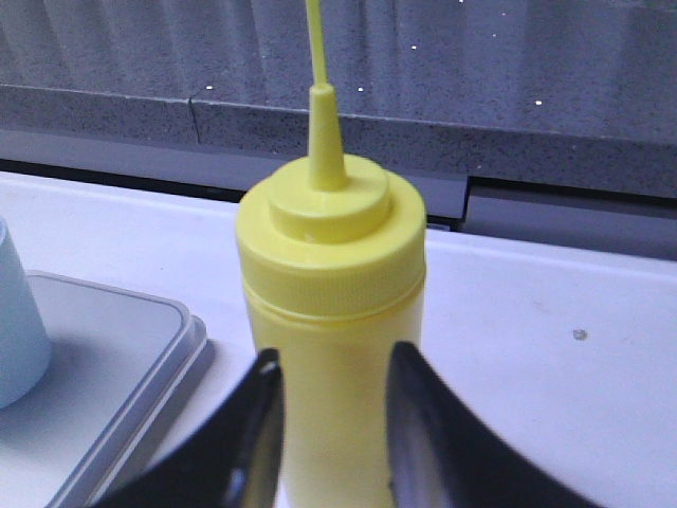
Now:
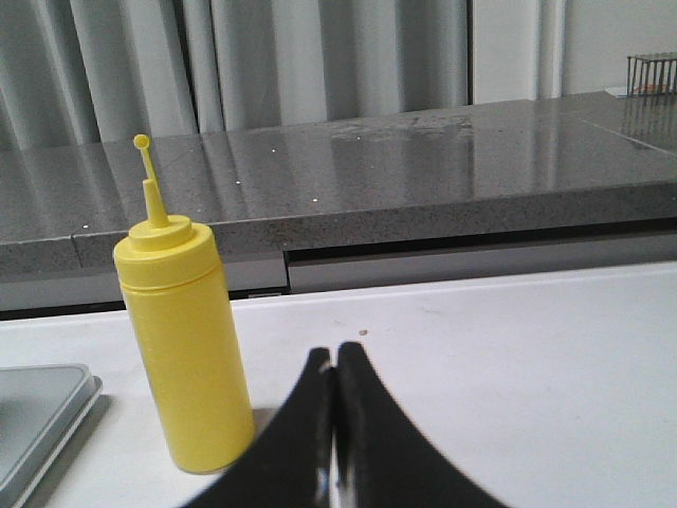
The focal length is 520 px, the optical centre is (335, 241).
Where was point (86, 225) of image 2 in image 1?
[210, 86]
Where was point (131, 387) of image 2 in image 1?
[243, 338]
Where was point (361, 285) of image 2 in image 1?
[572, 241]
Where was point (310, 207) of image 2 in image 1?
[533, 116]
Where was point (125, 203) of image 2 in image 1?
[262, 57]
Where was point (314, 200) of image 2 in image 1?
[537, 103]
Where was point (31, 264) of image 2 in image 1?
[140, 126]
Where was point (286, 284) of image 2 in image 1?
[460, 215]
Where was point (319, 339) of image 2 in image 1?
[508, 328]
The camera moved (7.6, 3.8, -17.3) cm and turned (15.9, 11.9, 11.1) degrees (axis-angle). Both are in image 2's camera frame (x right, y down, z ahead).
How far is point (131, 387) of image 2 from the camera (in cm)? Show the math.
Same point in image 1: (243, 338)
Lens distortion: small
Corrected for the turn = (243, 338) rotated by (-15.9, -11.9, -11.1) degrees = (149, 542)
Shift in y = 542 - 387 = 155 px
Pixels from centre = 542 - 241 = 301 px
Depth = (focal length * move down - pixels from centre * move ahead) / shift = (520 * 3.8 - 301 * (-17.3)) / 155 = (1976 - (-5207.3)) / 155 = 7183.3 / 155 = 46.3 cm
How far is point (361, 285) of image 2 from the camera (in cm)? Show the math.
Same point in image 1: (572, 241)
Lens distortion: small
Corrected for the turn = (572, 241) rotated by (-15.9, -11.9, -11.1) degrees = (465, 349)
Shift in x = 465 - 361 = 104 px
Pixels from centre = 465 - 335 = 130 px
Depth = (focal length * move right - pixels from centre * move ahead) / shift = (520 * 7.6 - 130 * (-17.3)) / 104 = (3952 - (-2249)) / 104 = 6201 / 104 = 59.6 cm
